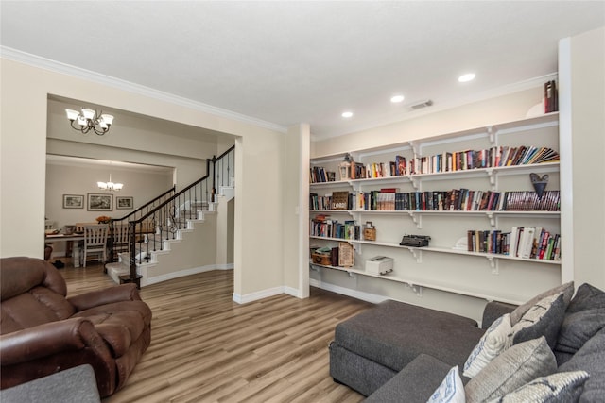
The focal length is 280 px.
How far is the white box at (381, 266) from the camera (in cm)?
378.9
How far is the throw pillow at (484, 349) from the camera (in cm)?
138.3
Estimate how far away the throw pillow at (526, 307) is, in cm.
162.1
